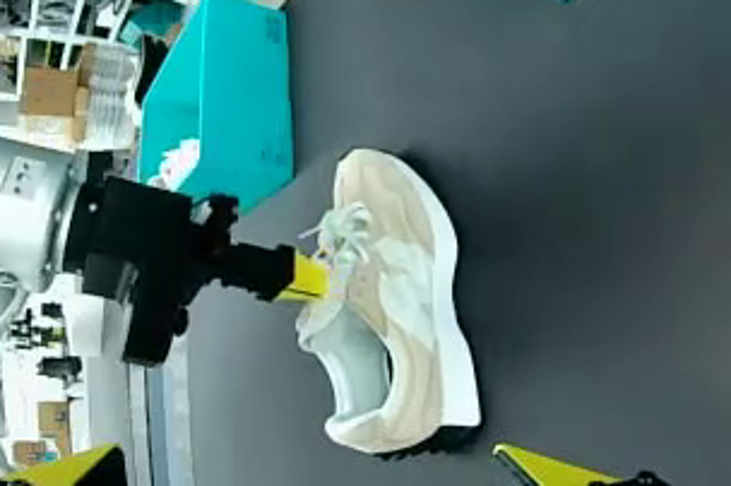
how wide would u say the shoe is About 12.2 centimeters.
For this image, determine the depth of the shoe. About 38.2 centimeters.
